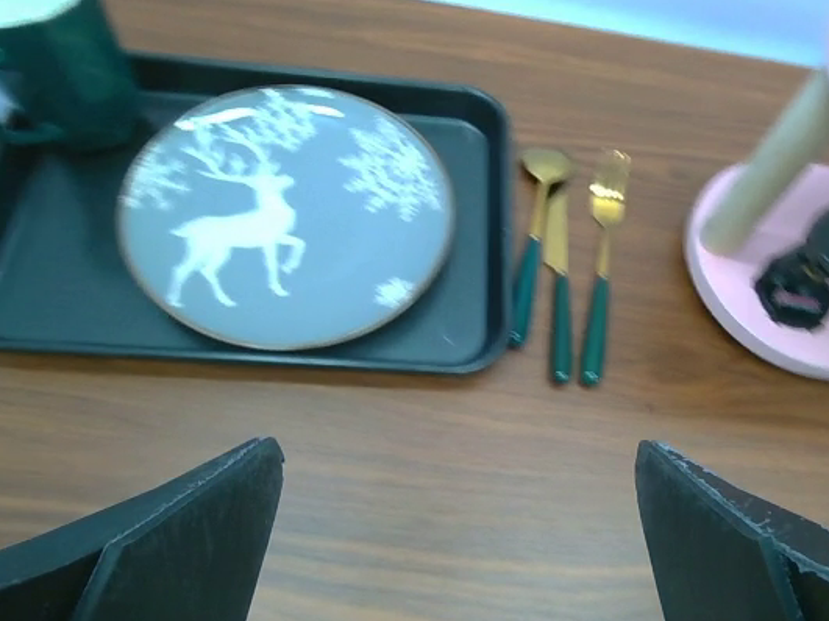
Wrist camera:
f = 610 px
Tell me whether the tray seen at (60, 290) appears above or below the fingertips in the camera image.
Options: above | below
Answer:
above
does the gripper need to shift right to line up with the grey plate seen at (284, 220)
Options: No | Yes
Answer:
No
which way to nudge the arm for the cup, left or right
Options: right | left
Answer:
left
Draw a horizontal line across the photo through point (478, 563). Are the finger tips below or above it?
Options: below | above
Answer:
above
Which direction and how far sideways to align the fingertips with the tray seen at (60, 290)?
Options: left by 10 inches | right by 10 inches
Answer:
left by 10 inches
